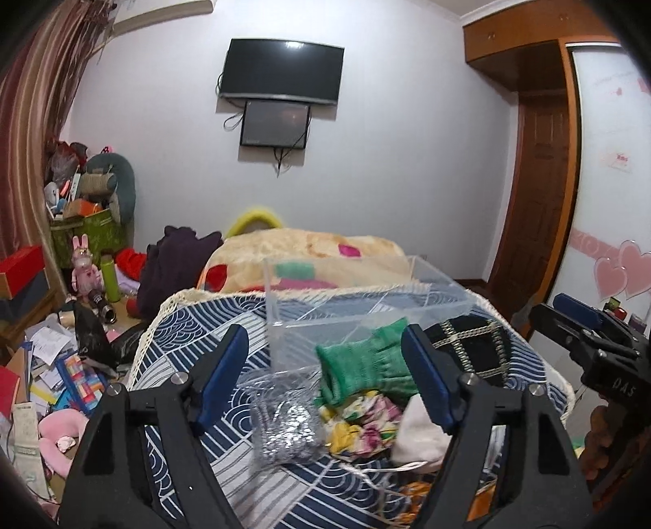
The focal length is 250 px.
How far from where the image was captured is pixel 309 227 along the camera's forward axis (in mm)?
1661

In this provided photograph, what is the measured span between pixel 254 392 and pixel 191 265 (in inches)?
23.42

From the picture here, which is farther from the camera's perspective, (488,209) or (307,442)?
(488,209)

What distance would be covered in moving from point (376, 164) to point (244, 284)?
1327 millimetres

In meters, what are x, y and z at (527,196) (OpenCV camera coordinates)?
(1.762, -0.583, 1.604)

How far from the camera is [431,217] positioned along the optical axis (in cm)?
182.5

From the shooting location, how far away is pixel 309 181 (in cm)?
154.1

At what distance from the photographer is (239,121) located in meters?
1.297

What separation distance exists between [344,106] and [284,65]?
472 millimetres

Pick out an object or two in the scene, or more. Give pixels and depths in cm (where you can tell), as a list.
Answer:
- white pouch (419, 436): 13.8 cm
- black cap (476, 350): 20.8 cm
- silver mesh pouch (285, 431)
- clear bin (366, 297)
- floral cloth (362, 419): 18.1 cm
- patterned bedspread (224, 324)

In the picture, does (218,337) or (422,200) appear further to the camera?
(422,200)

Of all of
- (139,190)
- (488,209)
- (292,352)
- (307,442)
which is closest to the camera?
(307,442)

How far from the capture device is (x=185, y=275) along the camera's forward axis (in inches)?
25.54

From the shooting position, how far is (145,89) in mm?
1016

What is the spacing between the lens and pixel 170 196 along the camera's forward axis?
136.3 cm

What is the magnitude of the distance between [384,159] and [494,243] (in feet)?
4.734

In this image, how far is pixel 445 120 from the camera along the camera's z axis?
1534mm

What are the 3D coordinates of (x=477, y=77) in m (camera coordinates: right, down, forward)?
(1.315, -1.607, 1.417)
